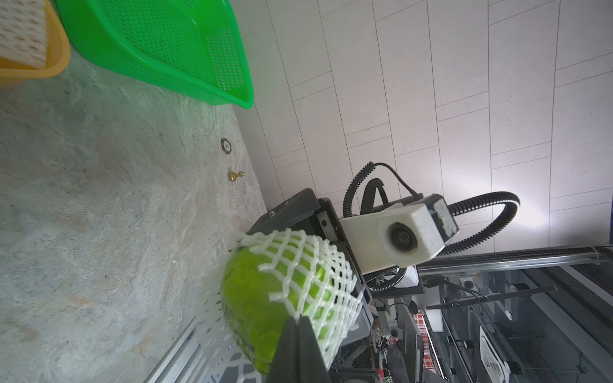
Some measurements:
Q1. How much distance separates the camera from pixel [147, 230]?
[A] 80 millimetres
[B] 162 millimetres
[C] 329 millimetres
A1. C

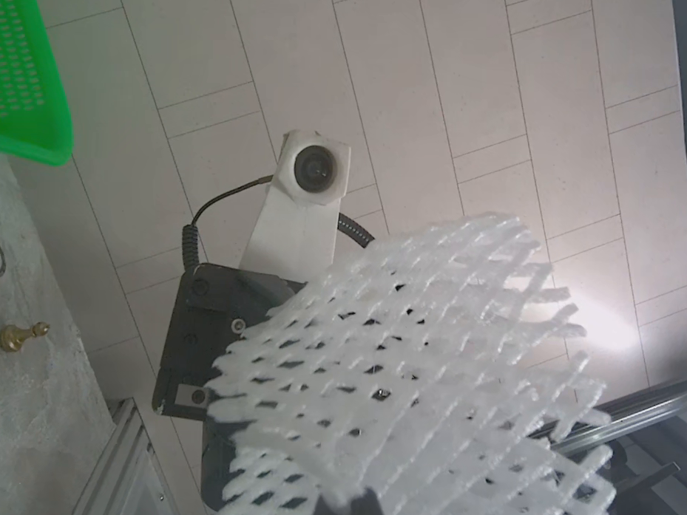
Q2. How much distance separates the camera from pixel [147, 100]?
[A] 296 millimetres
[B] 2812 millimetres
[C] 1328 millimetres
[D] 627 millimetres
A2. D

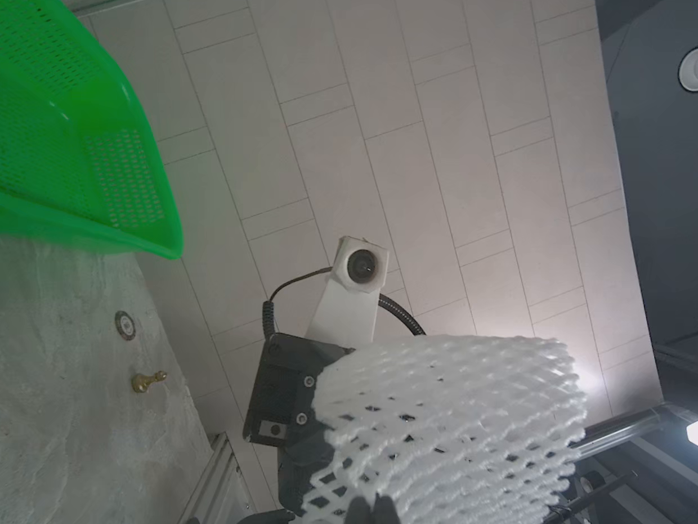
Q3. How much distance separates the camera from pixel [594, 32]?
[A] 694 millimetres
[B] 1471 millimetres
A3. A

